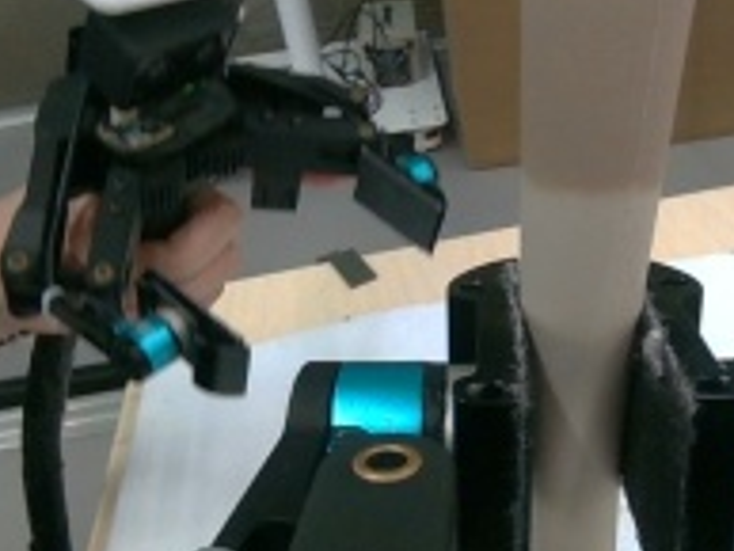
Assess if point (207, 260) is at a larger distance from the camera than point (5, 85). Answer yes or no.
no
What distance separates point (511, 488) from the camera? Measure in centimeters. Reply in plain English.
From the viewpoint of this photo, point (511, 488) is 7.7 cm away.
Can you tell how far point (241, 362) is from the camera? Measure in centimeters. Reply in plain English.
The estimated depth of point (241, 362) from the camera is 24.0 cm.
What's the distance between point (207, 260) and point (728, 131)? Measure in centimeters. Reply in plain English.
In the real scene, point (207, 260) and point (728, 131) are separated by 185.5 cm, point to point.
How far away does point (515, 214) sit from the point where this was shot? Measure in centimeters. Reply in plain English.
Relative to the camera, point (515, 214) sits at a depth of 174.3 cm.
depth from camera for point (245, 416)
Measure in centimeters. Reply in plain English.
The distance from the camera to point (245, 416) comes out to 47.2 cm.
